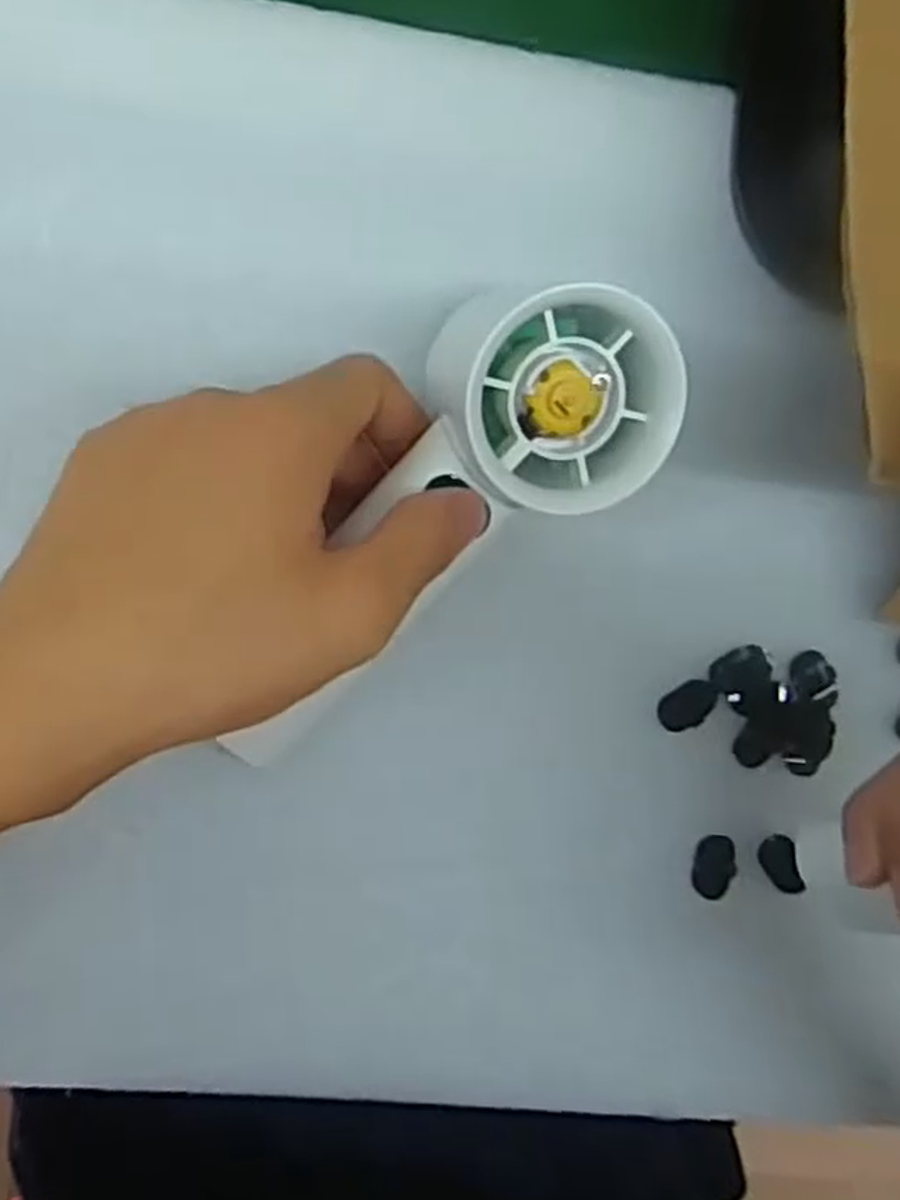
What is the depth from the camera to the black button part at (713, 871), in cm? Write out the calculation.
Edges: (713, 834), (713, 900)
Real size parallel to the image plane ~ 2.1 cm
Size in the image = 900 - 834 = 66 px
Focal length ~ 1000 px
Distance = focal length * real size / size in the image = 1000 * 2.1 / 66 = 31.8 cm
